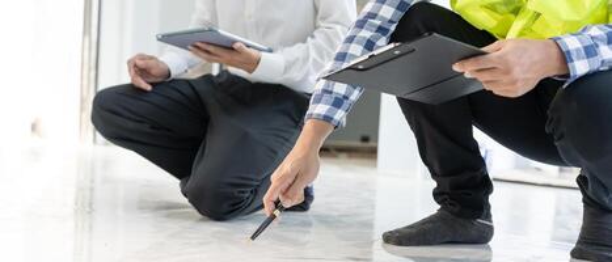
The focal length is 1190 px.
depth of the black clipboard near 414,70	2.5 metres
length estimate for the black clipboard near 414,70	0.3 metres
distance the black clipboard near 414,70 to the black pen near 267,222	0.5 metres
